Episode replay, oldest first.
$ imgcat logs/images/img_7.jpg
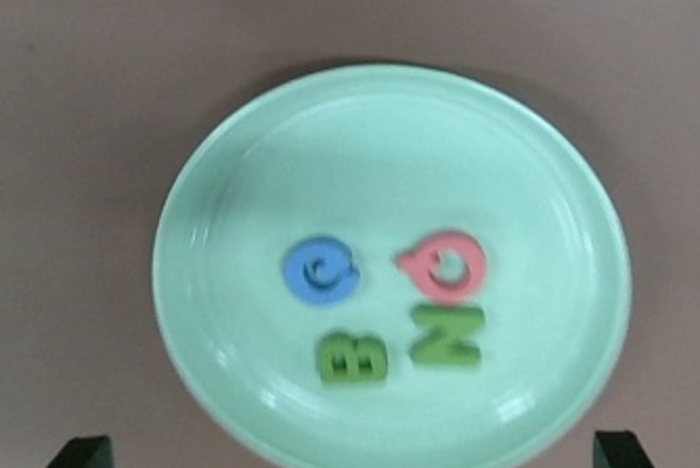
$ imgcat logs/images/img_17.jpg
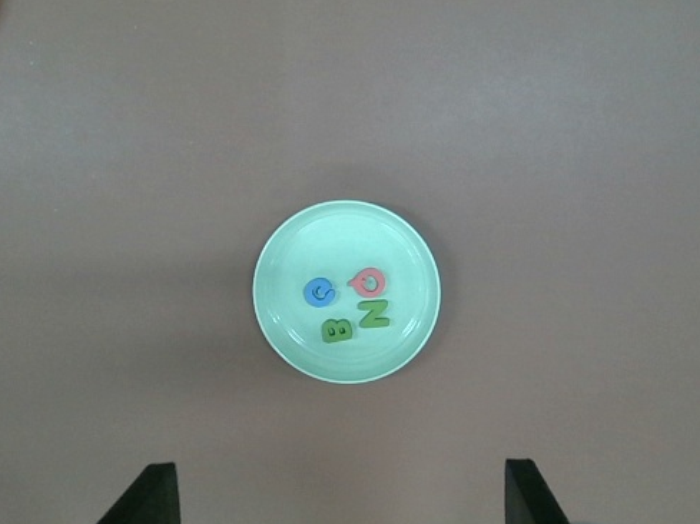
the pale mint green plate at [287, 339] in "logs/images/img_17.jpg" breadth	20.0 cm
